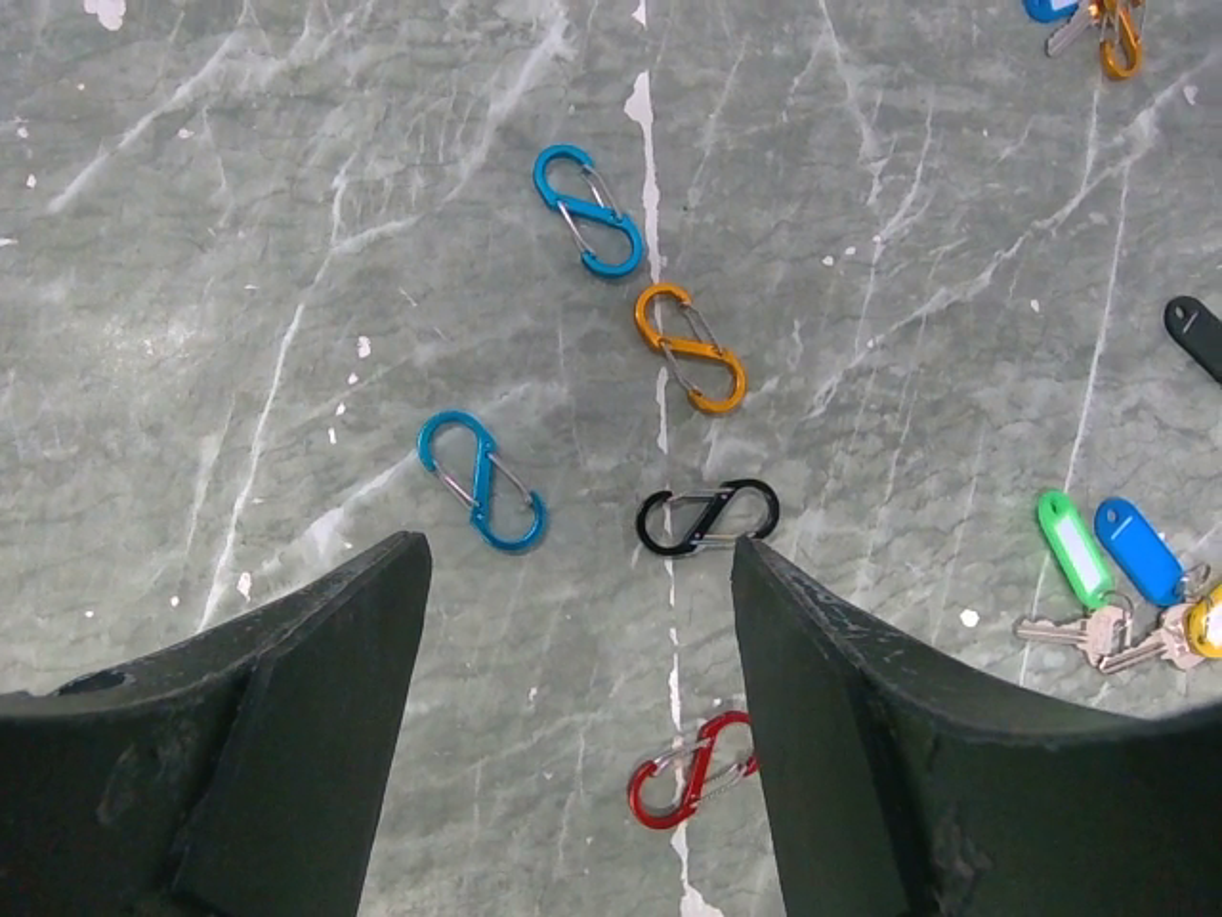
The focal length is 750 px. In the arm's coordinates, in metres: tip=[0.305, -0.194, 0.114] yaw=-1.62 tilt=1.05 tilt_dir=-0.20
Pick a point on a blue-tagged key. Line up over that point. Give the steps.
Blue-tagged key: at (1131, 539)
Spot straight below the gripper: (539, 569)
Error right in the image ~ 0.237 m
Error up in the image ~ 0.014 m
Image right, in the arm's axes = (cos(yaw), sin(yaw)) = (cos(-1.62), sin(-1.62)) = (-0.049, -0.999)
Image up, in the arm's axes = (-sin(yaw), cos(yaw)) = (0.999, -0.049)
Move = error right * image right + error up * image up = 0.237 * (-0.049, -0.999) + 0.014 * (0.999, -0.049) = (0.002, -0.237) m
Target = tip + move = (0.305, -0.194) + (0.002, -0.237) = (0.307, -0.431) m
Length of the move = sqrt(0.002**2 + (-0.237)**2) = 0.237 m
Lined up before moving (within 0.02 m)? 0.237 >= 0.02, so no
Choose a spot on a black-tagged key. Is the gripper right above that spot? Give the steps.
Black-tagged key: at (1194, 325)
Spot straight below the gripper: (539, 569)
Error right in the image ~ 0.279 m
Error up in the image ~ 0.106 m
Image right, in the arm's axes = (cos(yaw), sin(yaw)) = (cos(-1.62), sin(-1.62)) = (-0.049, -0.999)
Image up, in the arm's axes = (-sin(yaw), cos(yaw)) = (0.999, -0.049)
Move = error right * image right + error up * image up = 0.279 * (-0.049, -0.999) + 0.106 * (0.999, -0.049) = (0.092, -0.284) m
Target = tip + move = (0.305, -0.194) + (0.092, -0.284) = (0.397, -0.478) m
Length of the move = sqrt(0.092**2 + (-0.284)**2) = 0.299 m
Lined up (within 0.02 m)? 0.299 >= 0.02, so no
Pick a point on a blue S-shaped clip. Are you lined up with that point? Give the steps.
Blue S-shaped clip: at (600, 211)
Spot straight below the gripper: (539, 569)
Error right in the image ~ 0.018 m
Error up in the image ~ 0.124 m
Image right, in the arm's axes = (cos(yaw), sin(yaw)) = (cos(-1.62), sin(-1.62)) = (-0.049, -0.999)
Image up, in the arm's axes = (-sin(yaw), cos(yaw)) = (0.999, -0.049)
Move = error right * image right + error up * image up = 0.018 * (-0.049, -0.999) + 0.124 * (0.999, -0.049) = (0.123, -0.024) m
Target = tip + move = (0.305, -0.194) + (0.123, -0.024) = (0.428, -0.218) m
Length of the move = sqrt(0.123**2 + (-0.024)**2) = 0.125 m
Lined up (within 0.02 m)? 0.125 >= 0.02, so no
